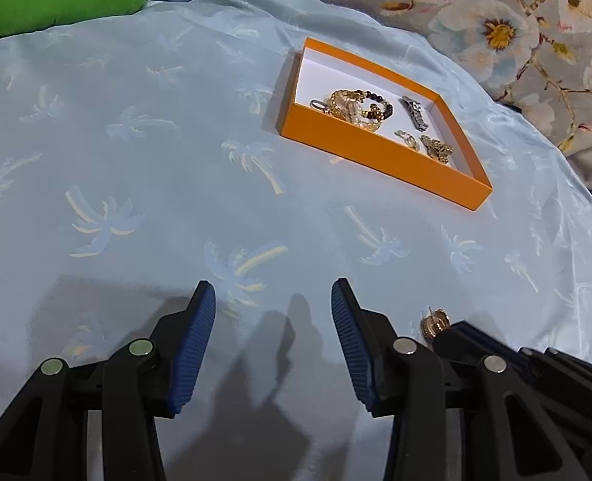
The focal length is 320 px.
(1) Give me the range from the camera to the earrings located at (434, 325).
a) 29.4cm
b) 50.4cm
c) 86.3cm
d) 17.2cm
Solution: d
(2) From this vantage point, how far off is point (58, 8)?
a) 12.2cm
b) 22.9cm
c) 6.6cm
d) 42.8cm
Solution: b
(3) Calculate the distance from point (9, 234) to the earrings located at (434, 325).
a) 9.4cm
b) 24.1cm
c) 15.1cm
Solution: b
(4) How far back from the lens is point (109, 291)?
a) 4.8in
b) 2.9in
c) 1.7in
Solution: a
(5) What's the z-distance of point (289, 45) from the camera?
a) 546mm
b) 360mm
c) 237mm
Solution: b
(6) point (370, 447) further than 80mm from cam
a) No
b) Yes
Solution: b
